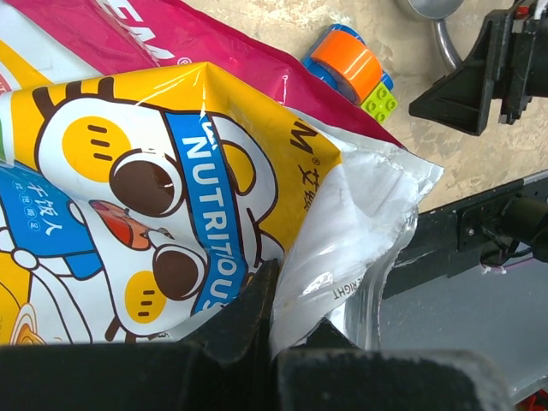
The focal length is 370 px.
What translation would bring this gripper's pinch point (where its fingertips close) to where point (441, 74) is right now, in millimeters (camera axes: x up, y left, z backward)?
(174, -187, -255)

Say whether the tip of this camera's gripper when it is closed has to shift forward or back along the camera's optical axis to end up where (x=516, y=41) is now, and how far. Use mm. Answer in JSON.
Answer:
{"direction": "forward", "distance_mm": 125}

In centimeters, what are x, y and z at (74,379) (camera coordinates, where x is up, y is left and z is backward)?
(-1.5, 1.7, -3.2)

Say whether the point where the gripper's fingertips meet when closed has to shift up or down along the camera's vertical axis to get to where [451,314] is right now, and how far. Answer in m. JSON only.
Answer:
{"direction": "down", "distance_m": 0.152}

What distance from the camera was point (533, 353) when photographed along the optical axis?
2.413 feet

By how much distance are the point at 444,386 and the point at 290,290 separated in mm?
61

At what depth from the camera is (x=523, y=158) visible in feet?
1.667

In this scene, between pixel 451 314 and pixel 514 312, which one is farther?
pixel 514 312

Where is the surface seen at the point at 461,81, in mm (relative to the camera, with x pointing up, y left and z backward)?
(110, -166, -314)

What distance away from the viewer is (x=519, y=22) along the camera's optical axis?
0.264 m

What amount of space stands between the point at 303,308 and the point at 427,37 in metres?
0.388

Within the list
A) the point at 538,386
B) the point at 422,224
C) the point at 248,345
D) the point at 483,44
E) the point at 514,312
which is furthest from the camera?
the point at 538,386

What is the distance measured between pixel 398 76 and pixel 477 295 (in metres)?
0.401

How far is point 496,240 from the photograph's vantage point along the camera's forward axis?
1.710 feet

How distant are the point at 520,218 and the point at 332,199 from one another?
504 mm

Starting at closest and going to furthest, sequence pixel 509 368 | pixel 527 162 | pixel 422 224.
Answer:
pixel 422 224, pixel 527 162, pixel 509 368

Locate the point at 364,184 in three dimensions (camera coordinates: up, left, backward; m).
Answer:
(0.006, -0.028, -0.112)

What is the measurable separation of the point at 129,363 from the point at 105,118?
134mm

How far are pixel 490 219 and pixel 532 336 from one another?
38.2cm

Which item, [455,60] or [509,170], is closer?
[455,60]

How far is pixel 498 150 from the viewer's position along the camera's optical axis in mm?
482

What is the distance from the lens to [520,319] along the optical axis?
664 millimetres

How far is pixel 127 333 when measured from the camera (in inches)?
6.85

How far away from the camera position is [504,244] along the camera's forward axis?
529 mm

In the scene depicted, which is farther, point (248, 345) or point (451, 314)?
point (451, 314)

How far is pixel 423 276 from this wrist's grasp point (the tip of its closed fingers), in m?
0.427

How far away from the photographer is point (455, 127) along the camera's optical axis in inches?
13.17
